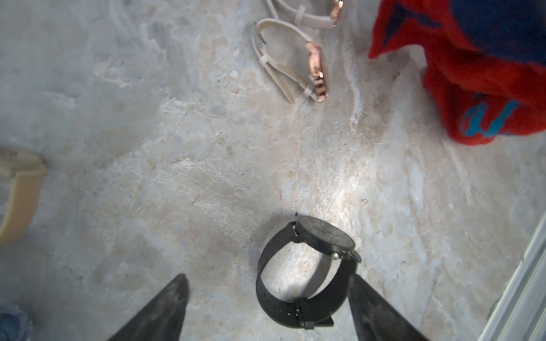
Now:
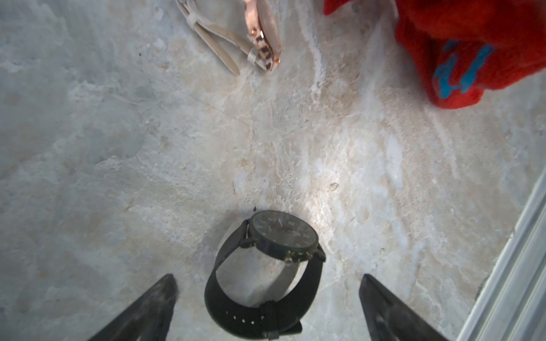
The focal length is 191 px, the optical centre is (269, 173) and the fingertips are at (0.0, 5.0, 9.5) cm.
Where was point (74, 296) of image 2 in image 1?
[139, 274]
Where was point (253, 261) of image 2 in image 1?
[291, 260]
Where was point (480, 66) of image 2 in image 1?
[508, 115]
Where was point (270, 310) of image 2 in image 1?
[305, 304]
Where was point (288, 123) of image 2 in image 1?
[329, 145]
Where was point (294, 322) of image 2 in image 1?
[327, 316]
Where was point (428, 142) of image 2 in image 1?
[446, 172]
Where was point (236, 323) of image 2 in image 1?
[276, 312]
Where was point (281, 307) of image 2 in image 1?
[314, 302]
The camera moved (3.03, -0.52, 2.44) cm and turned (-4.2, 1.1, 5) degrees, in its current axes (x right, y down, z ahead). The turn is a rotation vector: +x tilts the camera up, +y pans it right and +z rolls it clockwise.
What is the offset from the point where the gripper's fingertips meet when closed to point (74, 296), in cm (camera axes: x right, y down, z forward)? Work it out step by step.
Same point in image 1: (139, 274)
Lens distortion: small
Without the rotation = (139, 274) rotated by (4.2, -1.1, -5) degrees = (147, 269)
Parallax in x = 147 - 74 = 73 px
Pixels from centre = 147 - 269 = -122 px
Depth = (focal length × move right - pixels from centre × move ahead) / parallax = (191 × 3.03 - (-122) × 2.44) / 73 = (578.73 - (-297.68)) / 73 = 876.41 / 73 = 12.0 cm
Right of the camera ≈ -12.3 cm
Down from the camera ≈ 7.3 cm
From the fingertips = (right, down, depth) - fingertips = (-12.3, 7.3, 12.0) - (0.0, 5.0, 9.5) = (-12.3, 2.3, 2.5) cm
Is that point where the fingertips would close? no
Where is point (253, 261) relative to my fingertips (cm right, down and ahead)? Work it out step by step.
Same point in image 1: (291, 260)
Lens distortion: small
Without the rotation = (291, 260) rotated by (4.2, -1.1, -5) degrees = (293, 241)
Parallax in x = 293 - 253 = 40 px
Pixels from centre = 293 - 269 = 24 px
Depth = (focal length × move right - pixels from centre × move ahead) / parallax = (191 × 3.03 - 24 × 2.44) / 40 = (578.73 - 58.56) / 40 = 520.17 / 40 = 13.0 cm
Right of the camera ≈ -1.0 cm
Down from the camera ≈ 5.6 cm
From the fingertips = (right, down, depth) - fingertips = (-1.0, 5.6, 13.0) - (0.0, 5.0, 9.5) = (-1.0, 0.6, 3.5) cm
Is that point where the fingertips would close? no
